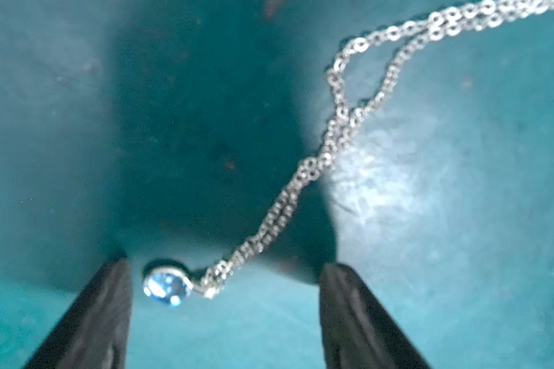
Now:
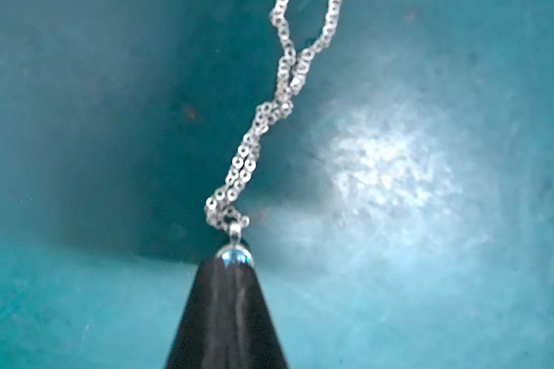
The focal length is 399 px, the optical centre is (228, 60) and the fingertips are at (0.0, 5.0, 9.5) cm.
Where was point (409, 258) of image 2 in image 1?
[428, 305]
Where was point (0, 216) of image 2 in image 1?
[6, 256]
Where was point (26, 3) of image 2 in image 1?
[59, 42]
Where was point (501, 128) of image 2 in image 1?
[534, 193]
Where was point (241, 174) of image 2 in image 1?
[276, 225]
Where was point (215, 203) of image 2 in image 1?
[244, 252]
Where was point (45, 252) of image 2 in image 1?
[54, 293]
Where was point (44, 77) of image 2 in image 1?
[73, 119]
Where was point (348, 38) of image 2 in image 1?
[402, 100]
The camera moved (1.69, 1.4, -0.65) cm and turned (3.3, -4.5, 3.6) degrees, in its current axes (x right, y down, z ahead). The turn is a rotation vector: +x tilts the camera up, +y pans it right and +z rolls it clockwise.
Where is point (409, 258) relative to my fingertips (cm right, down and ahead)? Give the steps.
In image 1: (428, 305)
Lens distortion: small
Without the rotation = (428, 305) rotated by (-3.3, 4.5, -3.6) degrees = (495, 335)
Disparity in x = 495 − 409 = 86 px
Pixels from centre = 495 − 228 = 267 px
Depth = (focal length × move right − pixels from centre × move ahead) / disparity = (399 × 1.69 − 267 × (-0.65)) / 86 = (674.31 − (-173.55)) / 86 = 847.86 / 86 = 9.9 cm
Right of the camera ≈ 4.5 cm
Down from the camera ≈ 4.6 cm
From the fingertips = (right, down, depth) − fingertips = (4.5, 4.6, 9.9) − (0.0, 5.0, 9.5) = (4.5, -0.4, 0.4) cm
If I closed now, would that point be between the fingertips? maybe
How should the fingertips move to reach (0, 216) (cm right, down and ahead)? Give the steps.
In image 1: (6, 256)
Lens distortion: small
Without the rotation = (6, 256) rotated by (-3.3, 4.5, -3.6) degrees = (52, 290)
Disparity in y = 290 − 216 = 74 px
Pixels from centre = 290 − 60 = 230 px
Depth = (focal length × move down − pixels from centre × move ahead) / disparity = (399 × 1.4 − 230 × (-0.65)) / 74 = (558.6 − (-149.5)) / 74 = 708.1 / 74 = 9.6 cm
Right of the camera ≈ -5.5 cm
Down from the camera ≈ 3.5 cm
From the fingertips = (right, down, depth) − fingertips = (-5.5, 3.5, 9.6) − (0.0, 5.0, 9.5) = (-5.5, -1.5, 0.1) cm
If I closed now, would that point be between the fingertips? no
